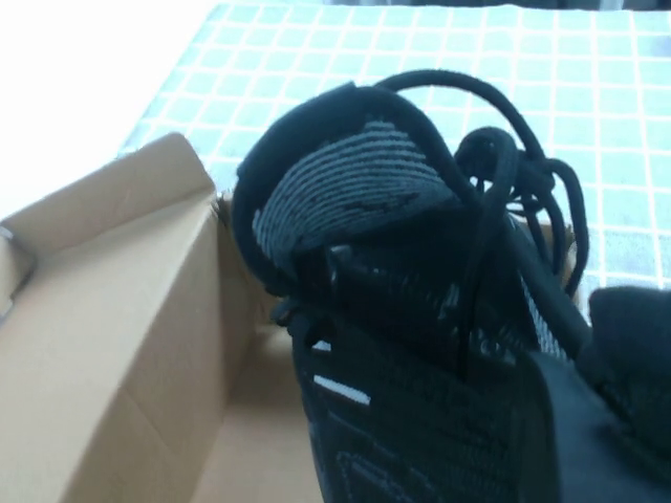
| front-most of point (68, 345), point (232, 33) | point (68, 345) |
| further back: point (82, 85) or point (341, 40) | point (341, 40) |
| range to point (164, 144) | 0.38 m |
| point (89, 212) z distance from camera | 0.45 m |
